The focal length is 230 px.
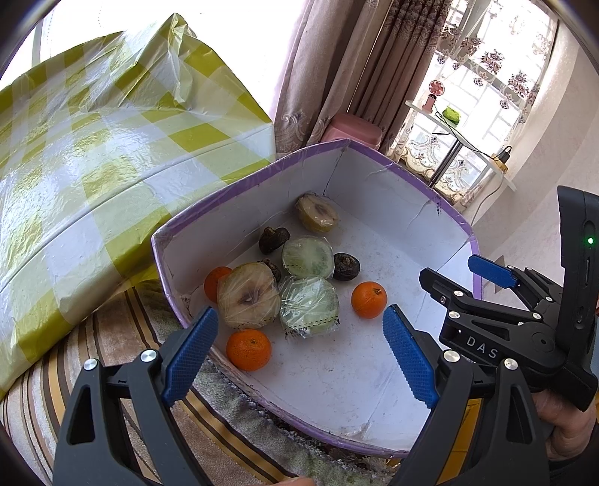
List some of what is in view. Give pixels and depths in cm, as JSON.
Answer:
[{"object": "striped cloth", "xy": [124, 337], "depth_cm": 11.1}]

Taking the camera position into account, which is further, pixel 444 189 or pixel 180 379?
pixel 444 189

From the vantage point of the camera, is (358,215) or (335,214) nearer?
(335,214)

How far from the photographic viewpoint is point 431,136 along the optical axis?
138.5cm

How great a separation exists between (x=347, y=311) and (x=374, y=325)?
4.0 centimetres

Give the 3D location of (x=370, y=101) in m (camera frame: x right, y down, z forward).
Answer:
(0.444, -0.946, 1.218)

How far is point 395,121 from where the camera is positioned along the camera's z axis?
123.1cm

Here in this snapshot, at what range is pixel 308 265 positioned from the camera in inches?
10.08

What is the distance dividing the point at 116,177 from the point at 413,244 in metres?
0.41

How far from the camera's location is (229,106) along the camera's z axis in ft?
0.83

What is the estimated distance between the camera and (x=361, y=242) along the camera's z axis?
34.8 cm

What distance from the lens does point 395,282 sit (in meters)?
0.32

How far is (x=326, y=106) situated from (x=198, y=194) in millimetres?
1005

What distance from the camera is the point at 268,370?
0.670 feet

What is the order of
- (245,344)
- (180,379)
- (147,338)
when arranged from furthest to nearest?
(245,344) > (147,338) > (180,379)

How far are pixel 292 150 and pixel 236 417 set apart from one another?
3.931 feet

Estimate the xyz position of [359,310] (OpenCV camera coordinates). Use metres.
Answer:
(0.067, 0.072, 0.254)

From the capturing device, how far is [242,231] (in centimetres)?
24.4
